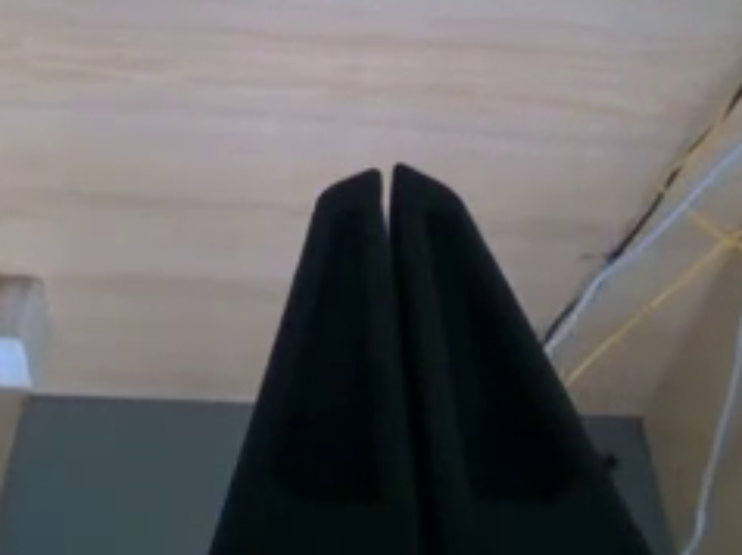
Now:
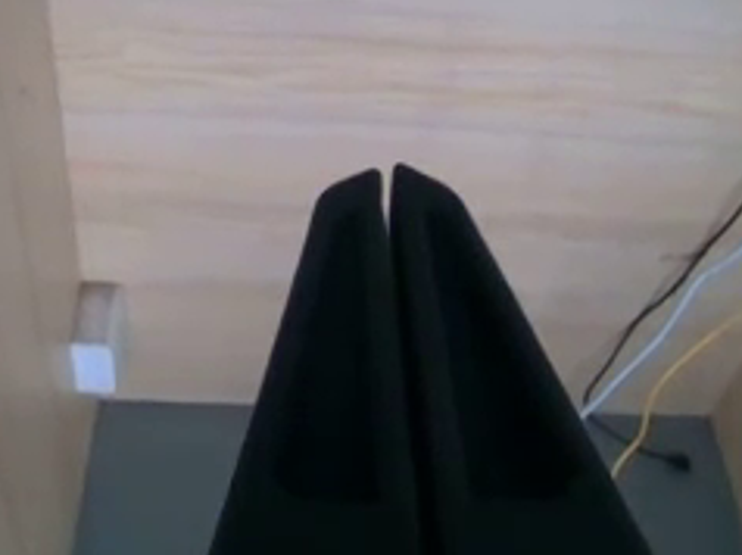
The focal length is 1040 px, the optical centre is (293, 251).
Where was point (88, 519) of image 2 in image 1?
[7, 513]
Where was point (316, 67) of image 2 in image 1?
[214, 61]
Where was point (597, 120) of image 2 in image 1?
[502, 116]
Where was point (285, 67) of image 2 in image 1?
[183, 61]
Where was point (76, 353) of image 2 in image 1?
out of view
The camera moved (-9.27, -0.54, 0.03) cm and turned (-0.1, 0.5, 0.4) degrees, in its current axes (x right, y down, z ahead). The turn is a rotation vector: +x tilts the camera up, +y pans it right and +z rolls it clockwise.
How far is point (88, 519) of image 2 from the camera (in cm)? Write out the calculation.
Same point in image 1: (7, 513)
Lens distortion: small
Corrected for the turn = (7, 513) rotated by (0.1, -0.5, -0.4) degrees = (-1, 514)
Parallax in x = -1 − 88 = -89 px
Pixels from centre = -1 − 293 = -294 px
Depth = (focal length × move right − pixels from centre × move ahead) / parallax = (1040 × (-9.27) − (-294) × 0.03) / (-89) = (-9640.8 − (-8.82)) / (-89) = -9631.98 / (-89) = 108.2 cm
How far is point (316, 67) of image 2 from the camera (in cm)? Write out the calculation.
Same point in image 1: (214, 61)
Lens distortion: small
Corrected for the turn = (214, 61) rotated by (0.1, -0.5, -0.4) degrees = (204, 60)
Parallax in x = 204 − 316 = -112 px
Pixels from centre = 204 − 293 = -89 px
Depth = (focal length × move right − pixels from centre × move ahead) / parallax = (1040 × (-9.27) − (-89) × 0.03) / (-112) = (-9640.8 − (-2.67)) / (-112) = -9638.13 / (-112) = 86.1 cm
